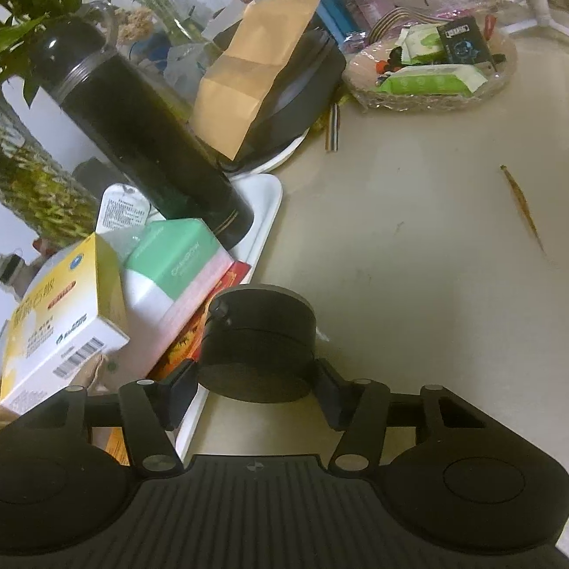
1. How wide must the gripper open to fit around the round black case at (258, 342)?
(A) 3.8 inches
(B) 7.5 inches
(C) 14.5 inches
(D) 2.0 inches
(D)
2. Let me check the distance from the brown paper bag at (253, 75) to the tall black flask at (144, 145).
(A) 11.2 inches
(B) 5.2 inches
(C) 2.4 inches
(B)
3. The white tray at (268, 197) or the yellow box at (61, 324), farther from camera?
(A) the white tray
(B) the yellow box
(A)
